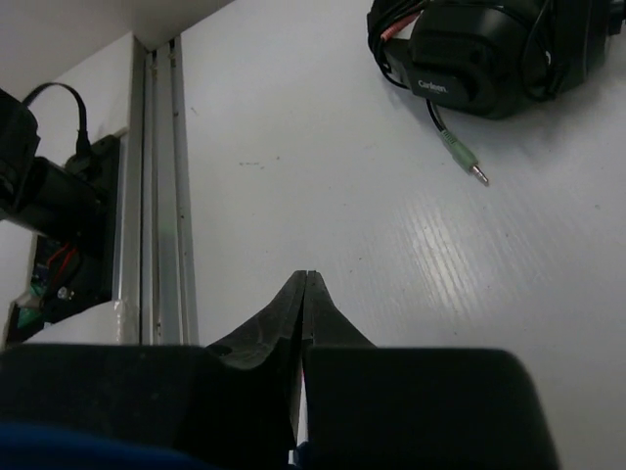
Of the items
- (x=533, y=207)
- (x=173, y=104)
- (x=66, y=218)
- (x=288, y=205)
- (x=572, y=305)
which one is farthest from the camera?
(x=173, y=104)

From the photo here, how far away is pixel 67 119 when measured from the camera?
1.589ft

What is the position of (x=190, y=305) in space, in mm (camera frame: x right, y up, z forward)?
(-99, -55, 288)

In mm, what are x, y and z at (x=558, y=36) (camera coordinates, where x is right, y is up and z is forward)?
(123, 102, 197)

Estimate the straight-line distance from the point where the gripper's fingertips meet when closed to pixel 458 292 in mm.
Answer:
108

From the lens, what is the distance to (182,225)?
0.33 metres

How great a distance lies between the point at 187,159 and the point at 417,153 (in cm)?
22.0

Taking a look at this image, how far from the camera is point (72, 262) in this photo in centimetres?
34.0

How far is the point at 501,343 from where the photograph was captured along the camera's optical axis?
0.20m

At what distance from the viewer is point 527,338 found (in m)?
0.19

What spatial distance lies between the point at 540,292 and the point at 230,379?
0.662ft

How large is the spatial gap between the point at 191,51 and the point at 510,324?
1.453 ft

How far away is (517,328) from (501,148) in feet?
0.38

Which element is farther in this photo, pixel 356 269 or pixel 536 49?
pixel 356 269

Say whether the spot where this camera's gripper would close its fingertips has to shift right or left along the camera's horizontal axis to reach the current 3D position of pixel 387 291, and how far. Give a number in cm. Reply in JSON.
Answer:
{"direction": "right", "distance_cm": 4.6}

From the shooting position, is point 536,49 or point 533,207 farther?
point 533,207

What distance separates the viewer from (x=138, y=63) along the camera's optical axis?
1.611 ft

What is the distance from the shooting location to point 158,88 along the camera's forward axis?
1.492ft

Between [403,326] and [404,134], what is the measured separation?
0.452 feet

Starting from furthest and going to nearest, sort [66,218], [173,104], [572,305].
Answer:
1. [173,104]
2. [66,218]
3. [572,305]

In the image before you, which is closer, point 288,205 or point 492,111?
point 492,111

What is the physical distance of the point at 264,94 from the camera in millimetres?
361

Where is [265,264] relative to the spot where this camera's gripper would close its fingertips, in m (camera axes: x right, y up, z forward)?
(-0.034, -0.004, 0.127)

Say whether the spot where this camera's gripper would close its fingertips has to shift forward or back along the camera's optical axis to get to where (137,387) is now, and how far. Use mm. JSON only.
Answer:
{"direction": "back", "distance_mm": 118}

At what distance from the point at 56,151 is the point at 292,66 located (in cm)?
32.0

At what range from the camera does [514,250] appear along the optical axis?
21.4cm

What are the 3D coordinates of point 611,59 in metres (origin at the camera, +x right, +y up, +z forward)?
(0.184, 0.110, 0.241)
